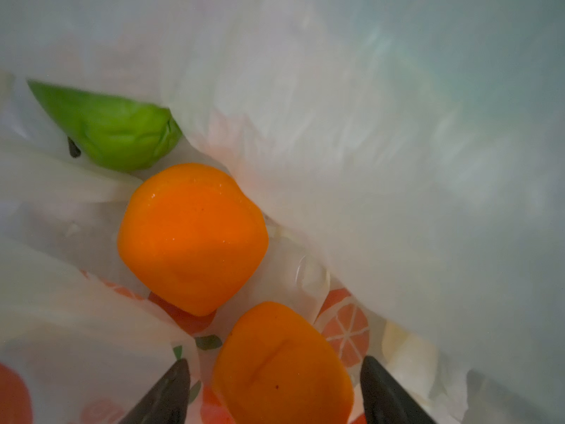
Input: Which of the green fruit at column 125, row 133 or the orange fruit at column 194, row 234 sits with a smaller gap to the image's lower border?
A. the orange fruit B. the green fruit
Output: A.
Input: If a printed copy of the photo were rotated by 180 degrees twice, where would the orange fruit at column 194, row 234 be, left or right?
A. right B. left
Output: B.
